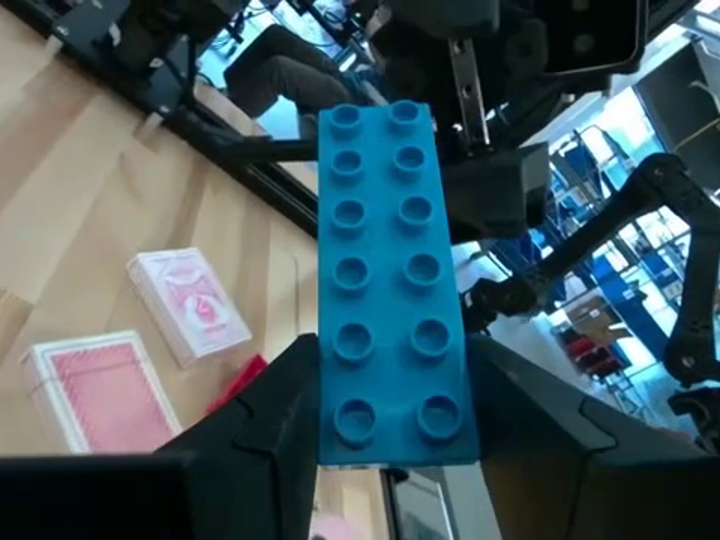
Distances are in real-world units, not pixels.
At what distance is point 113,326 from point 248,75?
208.8 centimetres

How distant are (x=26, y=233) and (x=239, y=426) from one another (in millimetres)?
328

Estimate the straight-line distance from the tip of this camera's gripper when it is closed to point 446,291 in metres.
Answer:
0.019

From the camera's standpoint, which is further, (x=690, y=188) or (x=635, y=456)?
(x=690, y=188)

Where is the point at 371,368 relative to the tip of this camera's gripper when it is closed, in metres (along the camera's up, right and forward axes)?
(-0.001, -0.006, -0.006)

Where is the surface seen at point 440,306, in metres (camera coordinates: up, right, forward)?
(-0.008, 0.018, 0.110)

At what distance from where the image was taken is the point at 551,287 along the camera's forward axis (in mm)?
761

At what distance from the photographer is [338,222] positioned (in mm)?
118

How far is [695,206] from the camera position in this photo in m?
0.631

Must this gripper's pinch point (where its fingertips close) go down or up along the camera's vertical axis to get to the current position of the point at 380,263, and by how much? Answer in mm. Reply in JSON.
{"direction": "up", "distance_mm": 22}

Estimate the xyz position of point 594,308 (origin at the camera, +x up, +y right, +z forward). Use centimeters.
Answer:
(-37.4, 228.2, 473.5)

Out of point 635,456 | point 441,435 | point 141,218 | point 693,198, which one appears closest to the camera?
point 635,456

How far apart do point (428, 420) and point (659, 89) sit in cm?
552.8

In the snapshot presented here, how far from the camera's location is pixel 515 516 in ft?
0.258

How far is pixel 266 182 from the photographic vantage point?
0.588 m

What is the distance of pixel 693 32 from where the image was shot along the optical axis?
4.067 m

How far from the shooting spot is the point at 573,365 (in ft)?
15.469

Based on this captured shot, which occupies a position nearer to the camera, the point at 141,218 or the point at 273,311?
the point at 141,218

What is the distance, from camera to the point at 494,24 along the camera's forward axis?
0.143 meters

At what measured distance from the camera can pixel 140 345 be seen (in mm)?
310

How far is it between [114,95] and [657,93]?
17.384ft

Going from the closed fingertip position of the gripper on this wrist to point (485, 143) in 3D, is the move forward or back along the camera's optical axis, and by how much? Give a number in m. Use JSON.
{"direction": "forward", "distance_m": 0.129}

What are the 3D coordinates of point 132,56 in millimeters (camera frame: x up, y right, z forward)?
(212, -226, 478)

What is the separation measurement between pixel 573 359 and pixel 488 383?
5.150m

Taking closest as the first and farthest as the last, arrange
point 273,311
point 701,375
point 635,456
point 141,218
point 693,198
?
1. point 635,456
2. point 141,218
3. point 273,311
4. point 701,375
5. point 693,198

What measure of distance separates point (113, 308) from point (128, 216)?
9.8 centimetres

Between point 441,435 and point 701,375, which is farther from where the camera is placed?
point 701,375
